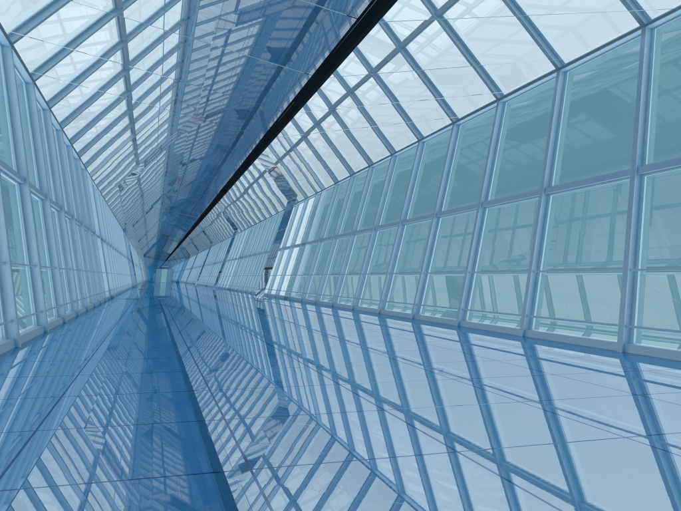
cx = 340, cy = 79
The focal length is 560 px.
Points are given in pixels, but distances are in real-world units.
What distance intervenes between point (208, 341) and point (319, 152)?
7.53m

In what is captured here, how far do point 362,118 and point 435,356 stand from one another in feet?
19.0

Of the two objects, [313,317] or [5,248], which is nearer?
[5,248]

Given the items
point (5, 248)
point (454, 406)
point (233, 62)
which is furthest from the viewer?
point (233, 62)

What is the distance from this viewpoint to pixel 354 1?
19.7ft

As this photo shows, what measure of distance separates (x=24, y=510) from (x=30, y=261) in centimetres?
763

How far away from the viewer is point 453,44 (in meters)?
7.72

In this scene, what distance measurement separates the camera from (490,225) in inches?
1515

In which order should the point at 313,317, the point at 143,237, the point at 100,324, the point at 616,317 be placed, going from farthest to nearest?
the point at 143,237
the point at 616,317
the point at 313,317
the point at 100,324

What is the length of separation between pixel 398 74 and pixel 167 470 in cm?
674

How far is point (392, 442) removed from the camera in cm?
289

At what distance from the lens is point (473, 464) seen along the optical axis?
8.40ft

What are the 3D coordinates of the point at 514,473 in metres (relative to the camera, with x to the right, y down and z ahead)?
(0.75, 1.71, 2.44)

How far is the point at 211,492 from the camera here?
2.19 meters

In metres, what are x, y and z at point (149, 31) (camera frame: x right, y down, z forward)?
(-2.65, -0.67, 7.83)

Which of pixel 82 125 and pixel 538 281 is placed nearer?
pixel 538 281

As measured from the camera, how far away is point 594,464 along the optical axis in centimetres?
257

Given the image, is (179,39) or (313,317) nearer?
(179,39)

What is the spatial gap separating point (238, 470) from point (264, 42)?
5.46 metres

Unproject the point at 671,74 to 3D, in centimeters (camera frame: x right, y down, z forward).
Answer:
(3030, -47, 5157)

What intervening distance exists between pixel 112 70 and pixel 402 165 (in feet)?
100

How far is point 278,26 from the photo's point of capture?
6.90 metres

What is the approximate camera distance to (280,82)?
865 cm
